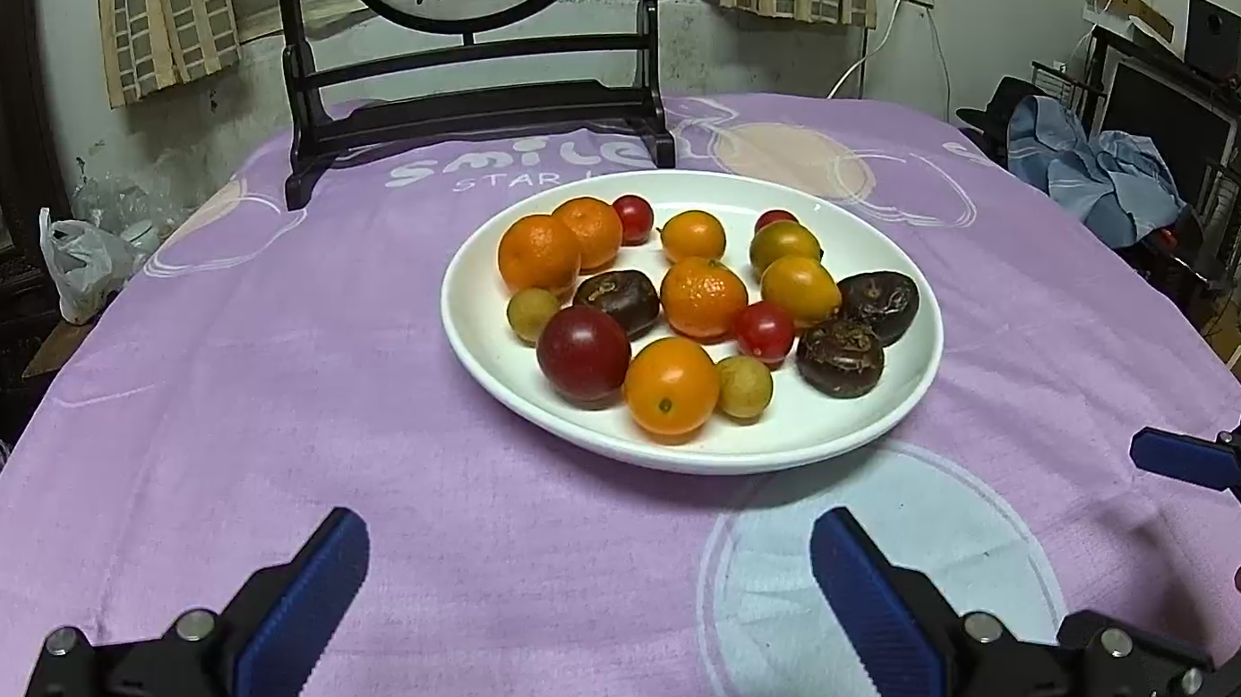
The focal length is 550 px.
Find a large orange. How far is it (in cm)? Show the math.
Location: (540, 252)
Edges: (497, 251), (580, 256)
Apparent size = √((580 − 497)² + (256 − 251)²) = 83 px
True size ≈ 4.3 cm
Depth = focal length × true size ÷ apparent size = 550 × 4.3 ÷ 83 = 28.5 cm
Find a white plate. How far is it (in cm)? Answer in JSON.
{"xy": [803, 426], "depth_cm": 22.1}
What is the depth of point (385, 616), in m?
0.165
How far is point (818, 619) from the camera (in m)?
0.162
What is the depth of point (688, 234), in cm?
29.7
